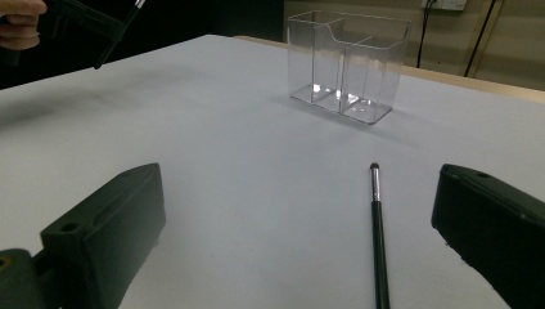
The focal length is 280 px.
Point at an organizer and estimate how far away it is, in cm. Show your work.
Location: (347, 65)
Edges: (288, 60), (400, 73)
Apparent size = √((400 - 288)² + (73 - 60)²) = 113 px
Physical size ≈ 13.1 cm
Depth = focal length × physical size / apparent size = 280 × 13.1 / 113 = 32.5 cm
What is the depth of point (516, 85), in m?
1.205
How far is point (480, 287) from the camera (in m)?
0.164
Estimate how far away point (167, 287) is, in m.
0.175
